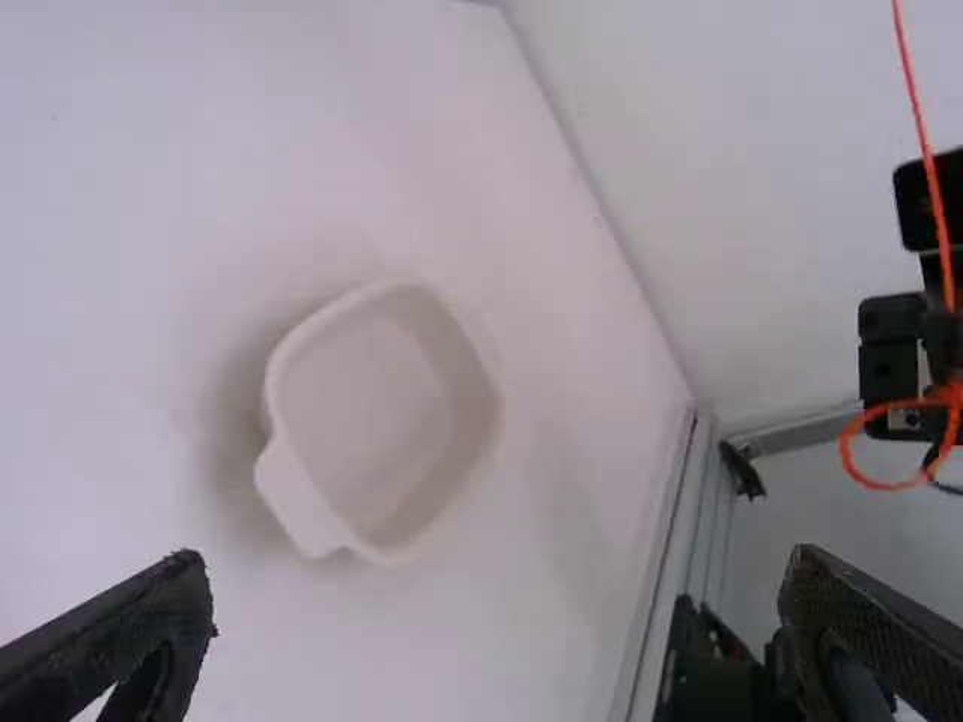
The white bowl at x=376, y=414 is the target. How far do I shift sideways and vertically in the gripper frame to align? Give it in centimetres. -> left: 8 / down: 13
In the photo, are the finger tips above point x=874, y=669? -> yes
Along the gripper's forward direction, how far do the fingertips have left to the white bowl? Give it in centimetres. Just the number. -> 27
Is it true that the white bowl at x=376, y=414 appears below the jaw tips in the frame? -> no
